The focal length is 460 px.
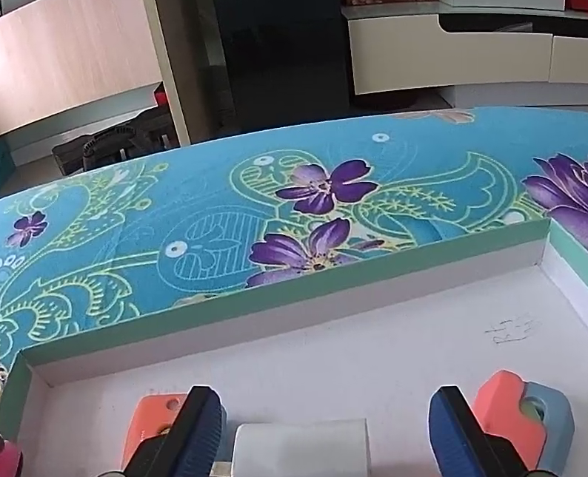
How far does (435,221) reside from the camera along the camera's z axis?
267 millimetres

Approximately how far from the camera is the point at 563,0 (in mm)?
1126

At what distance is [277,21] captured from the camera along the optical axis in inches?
43.09

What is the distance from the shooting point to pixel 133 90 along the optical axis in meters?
1.464

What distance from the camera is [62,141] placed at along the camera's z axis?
157.4 centimetres

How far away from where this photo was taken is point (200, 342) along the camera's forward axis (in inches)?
8.44

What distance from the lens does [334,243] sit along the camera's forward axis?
0.871 feet

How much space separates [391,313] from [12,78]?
5.032ft

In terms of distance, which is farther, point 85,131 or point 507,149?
point 85,131

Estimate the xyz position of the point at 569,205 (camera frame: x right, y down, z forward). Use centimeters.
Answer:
(17.8, -2.5, 25.5)

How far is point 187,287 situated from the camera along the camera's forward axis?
25.8 centimetres

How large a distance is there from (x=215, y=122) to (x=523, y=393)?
1320 millimetres

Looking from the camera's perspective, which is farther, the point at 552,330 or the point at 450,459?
the point at 552,330

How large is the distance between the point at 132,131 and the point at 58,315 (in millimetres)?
872

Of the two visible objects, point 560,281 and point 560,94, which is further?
point 560,94

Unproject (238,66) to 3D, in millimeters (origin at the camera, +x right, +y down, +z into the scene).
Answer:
(-155, -468, 1168)

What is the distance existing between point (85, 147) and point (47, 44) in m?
0.539
